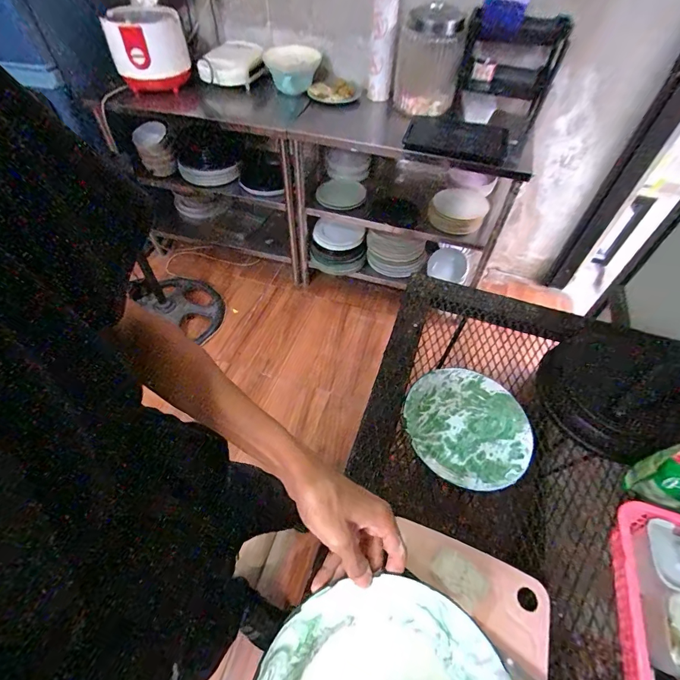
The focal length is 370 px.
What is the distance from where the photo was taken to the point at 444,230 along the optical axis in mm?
1461

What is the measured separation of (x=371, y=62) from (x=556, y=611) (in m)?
1.588

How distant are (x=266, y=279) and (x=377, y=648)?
167.2 cm

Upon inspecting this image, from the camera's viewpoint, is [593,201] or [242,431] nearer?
[242,431]

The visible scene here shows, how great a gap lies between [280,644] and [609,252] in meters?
2.594

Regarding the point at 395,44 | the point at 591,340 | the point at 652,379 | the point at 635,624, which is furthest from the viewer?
the point at 395,44

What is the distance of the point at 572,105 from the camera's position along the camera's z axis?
1311 millimetres

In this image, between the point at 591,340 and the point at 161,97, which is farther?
the point at 161,97

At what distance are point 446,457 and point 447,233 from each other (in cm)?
107.3

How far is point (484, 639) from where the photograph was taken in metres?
0.313

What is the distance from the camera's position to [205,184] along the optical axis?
1.664 meters

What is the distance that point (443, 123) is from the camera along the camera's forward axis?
1.294 m

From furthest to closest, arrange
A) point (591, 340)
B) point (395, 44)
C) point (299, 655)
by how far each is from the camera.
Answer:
point (395, 44), point (591, 340), point (299, 655)

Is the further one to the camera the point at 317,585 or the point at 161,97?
the point at 161,97

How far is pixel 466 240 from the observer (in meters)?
1.431

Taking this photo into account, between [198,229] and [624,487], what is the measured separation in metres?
1.888

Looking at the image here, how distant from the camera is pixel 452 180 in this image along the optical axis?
1575mm

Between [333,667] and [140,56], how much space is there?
169.8 cm

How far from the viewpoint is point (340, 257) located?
5.442 ft

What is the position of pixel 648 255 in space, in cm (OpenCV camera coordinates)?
(92.9, -25.5, 112.3)

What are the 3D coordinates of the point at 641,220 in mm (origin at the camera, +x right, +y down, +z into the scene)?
(1656, -655, 2053)

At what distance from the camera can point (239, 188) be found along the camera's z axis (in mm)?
1642

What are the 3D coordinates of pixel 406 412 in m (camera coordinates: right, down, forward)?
(0.112, 0.123, 0.629)
